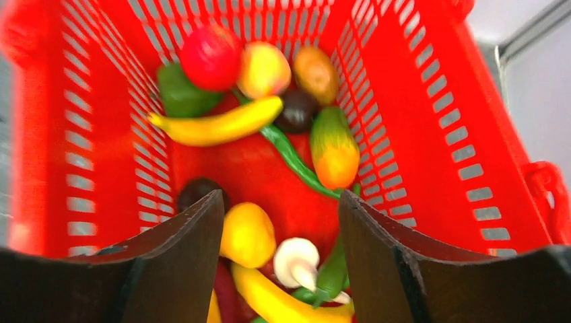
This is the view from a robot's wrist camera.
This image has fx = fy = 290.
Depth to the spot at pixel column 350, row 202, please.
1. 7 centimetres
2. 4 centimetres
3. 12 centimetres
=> 3
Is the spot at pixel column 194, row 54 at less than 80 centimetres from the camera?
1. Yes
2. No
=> 1
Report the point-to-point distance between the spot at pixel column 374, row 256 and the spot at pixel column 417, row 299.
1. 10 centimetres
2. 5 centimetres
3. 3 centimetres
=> 3
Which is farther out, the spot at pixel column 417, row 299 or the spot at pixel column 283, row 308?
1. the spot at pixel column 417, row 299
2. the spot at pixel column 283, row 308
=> 2
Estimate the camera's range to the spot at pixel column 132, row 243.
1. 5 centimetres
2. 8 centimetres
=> 2
